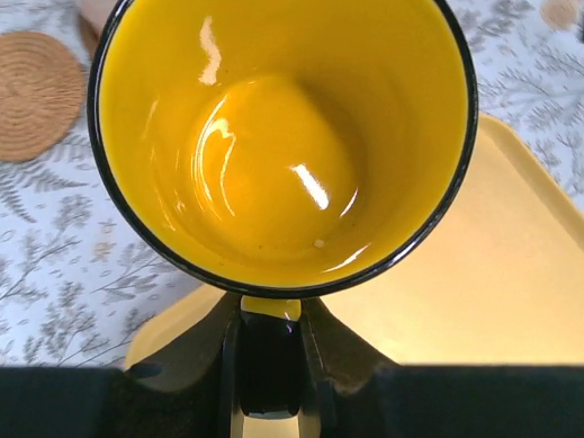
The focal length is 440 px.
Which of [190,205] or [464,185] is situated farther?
[464,185]

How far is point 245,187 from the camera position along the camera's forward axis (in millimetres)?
146

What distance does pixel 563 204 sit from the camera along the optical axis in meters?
0.302

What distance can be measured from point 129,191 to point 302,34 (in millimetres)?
70

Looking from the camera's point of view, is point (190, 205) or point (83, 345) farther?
point (83, 345)

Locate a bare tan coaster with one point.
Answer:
[15,95]

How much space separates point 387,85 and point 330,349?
0.079 meters

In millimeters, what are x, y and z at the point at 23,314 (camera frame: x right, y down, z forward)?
(-177, 63, 279)

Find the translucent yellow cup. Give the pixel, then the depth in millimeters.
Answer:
[279, 126], 147 millimeters

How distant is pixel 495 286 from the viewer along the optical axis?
29.2 centimetres

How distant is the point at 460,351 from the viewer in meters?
0.282

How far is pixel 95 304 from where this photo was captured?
282mm

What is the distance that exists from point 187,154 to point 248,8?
4.7cm

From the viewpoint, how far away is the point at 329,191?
0.148 meters

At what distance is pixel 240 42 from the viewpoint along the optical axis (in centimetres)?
13.1

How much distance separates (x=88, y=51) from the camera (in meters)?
0.321

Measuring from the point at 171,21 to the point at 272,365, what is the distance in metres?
0.090

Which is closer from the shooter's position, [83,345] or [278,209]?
[278,209]

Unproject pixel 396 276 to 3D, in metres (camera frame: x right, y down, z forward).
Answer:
(0.070, 0.038, 0.292)
